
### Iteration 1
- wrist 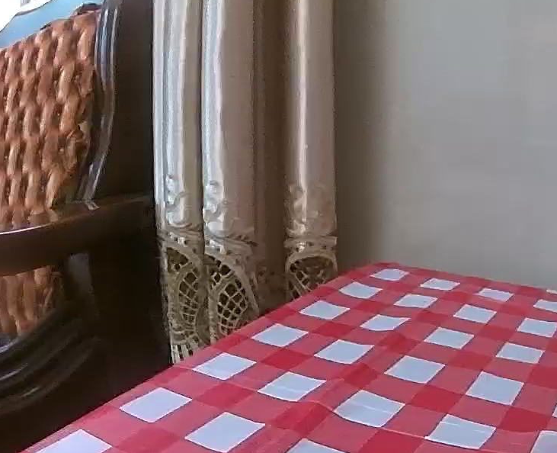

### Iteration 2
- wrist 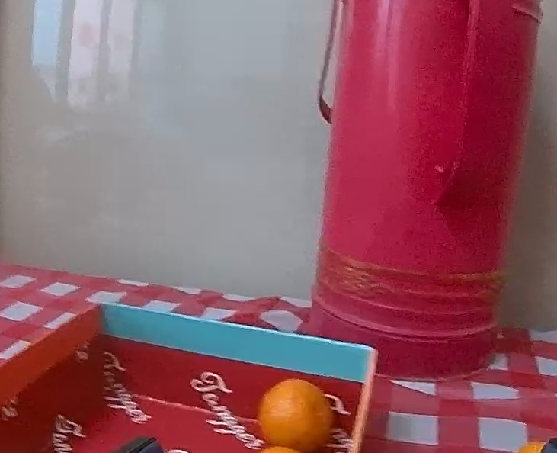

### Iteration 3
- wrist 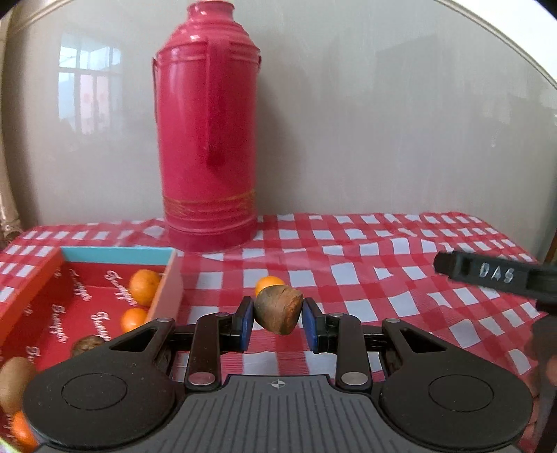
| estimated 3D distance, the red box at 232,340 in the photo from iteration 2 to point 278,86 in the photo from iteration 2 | 29.3 cm |
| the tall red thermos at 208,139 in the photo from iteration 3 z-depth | 26.4 cm |
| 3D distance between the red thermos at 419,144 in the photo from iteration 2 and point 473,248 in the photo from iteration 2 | 8.0 cm |
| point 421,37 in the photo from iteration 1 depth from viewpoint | 61.8 cm |
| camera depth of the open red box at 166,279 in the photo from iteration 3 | 21.2 cm |
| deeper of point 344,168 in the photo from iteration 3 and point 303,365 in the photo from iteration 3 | Point 344,168 in the photo from iteration 3 |
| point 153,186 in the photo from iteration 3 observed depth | 46.1 cm |
